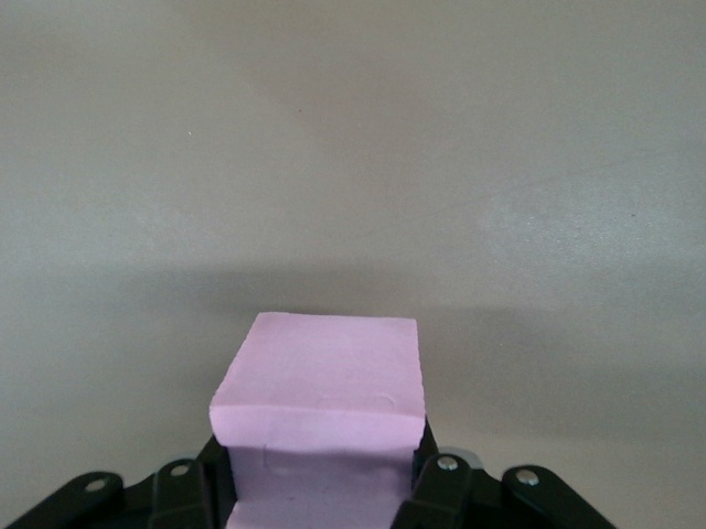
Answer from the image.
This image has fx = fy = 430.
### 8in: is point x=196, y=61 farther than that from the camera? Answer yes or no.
Yes.

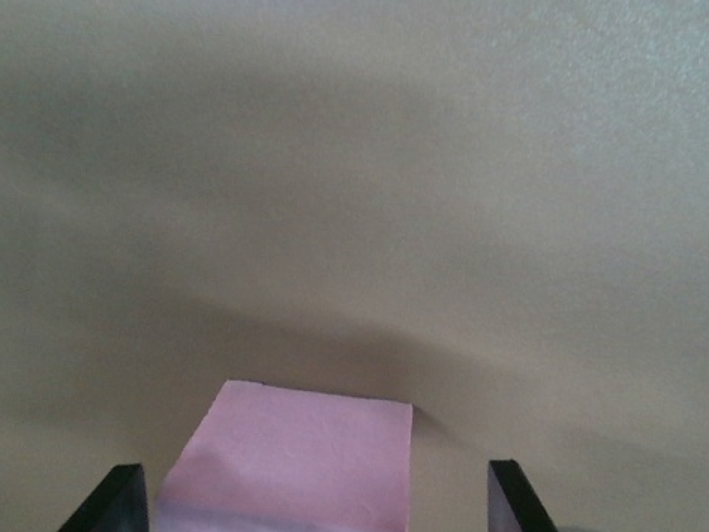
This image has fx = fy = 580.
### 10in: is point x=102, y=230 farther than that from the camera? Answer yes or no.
No.

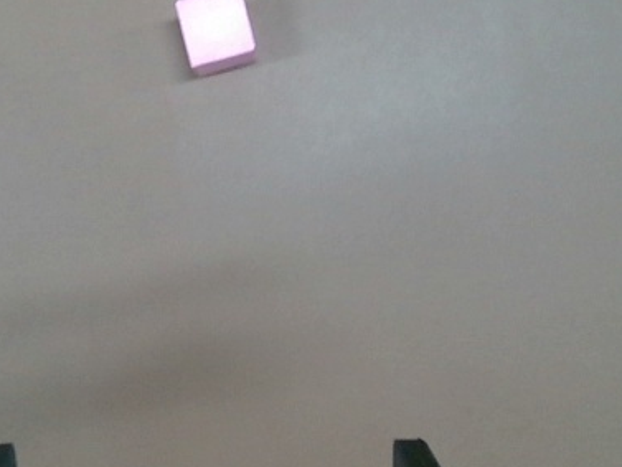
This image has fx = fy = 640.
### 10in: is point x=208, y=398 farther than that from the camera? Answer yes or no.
Yes.

